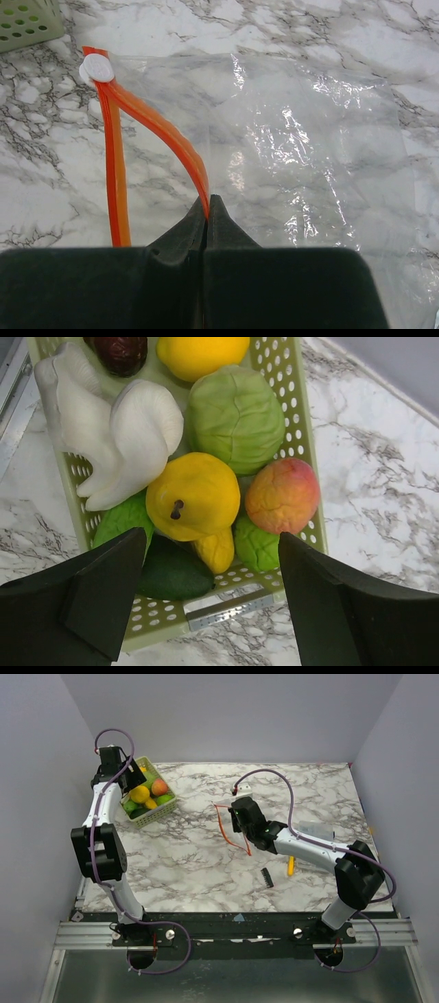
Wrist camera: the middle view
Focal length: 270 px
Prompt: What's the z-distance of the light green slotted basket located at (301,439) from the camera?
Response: 25.3 centimetres

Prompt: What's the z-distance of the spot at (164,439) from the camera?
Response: 18.7 centimetres

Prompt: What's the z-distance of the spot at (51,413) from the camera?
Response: 15.0 centimetres

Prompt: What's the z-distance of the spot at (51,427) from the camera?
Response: 15.5 centimetres

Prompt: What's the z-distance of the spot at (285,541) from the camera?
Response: 13.2 centimetres

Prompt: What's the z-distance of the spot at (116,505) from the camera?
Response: 20.9 centimetres

